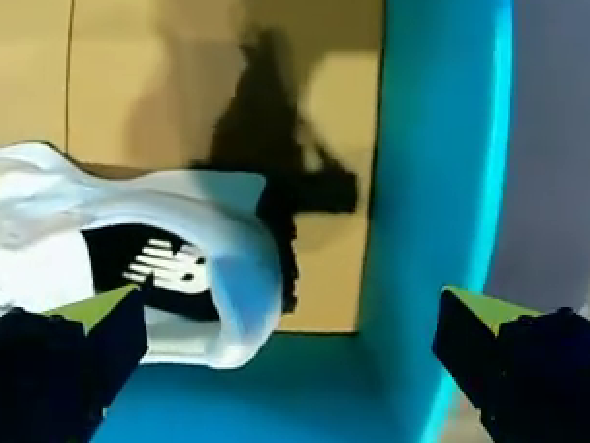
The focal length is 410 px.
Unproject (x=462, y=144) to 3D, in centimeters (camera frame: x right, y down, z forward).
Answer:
(6.5, -2.8, 14.8)

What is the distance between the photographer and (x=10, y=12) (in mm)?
215

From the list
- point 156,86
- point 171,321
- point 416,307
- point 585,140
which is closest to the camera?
point 416,307

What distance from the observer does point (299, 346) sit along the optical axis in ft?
0.94

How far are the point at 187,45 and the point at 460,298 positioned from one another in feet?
0.71

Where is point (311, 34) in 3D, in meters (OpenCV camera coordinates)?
(0.011, -0.117, 0.239)

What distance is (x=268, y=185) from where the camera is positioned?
0.26 metres

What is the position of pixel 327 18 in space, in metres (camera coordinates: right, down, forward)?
(0.021, -0.127, 0.236)

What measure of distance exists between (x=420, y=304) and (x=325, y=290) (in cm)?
10.9

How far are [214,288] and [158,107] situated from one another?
0.14 m

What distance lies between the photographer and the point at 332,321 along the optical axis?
0.981 feet

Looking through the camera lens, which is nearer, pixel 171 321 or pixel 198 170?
pixel 171 321

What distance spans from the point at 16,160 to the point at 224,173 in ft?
0.47

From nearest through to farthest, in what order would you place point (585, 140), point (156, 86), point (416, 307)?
point (416, 307)
point (156, 86)
point (585, 140)

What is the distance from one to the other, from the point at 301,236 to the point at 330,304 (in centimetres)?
5.7

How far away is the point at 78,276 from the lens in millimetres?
167

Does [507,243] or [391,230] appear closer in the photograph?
[391,230]

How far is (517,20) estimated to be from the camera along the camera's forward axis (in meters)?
0.25

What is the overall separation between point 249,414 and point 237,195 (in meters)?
0.13

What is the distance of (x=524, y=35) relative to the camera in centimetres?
25.1

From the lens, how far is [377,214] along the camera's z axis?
0.26 metres

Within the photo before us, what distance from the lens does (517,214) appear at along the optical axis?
296mm

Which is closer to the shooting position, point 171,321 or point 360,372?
point 171,321
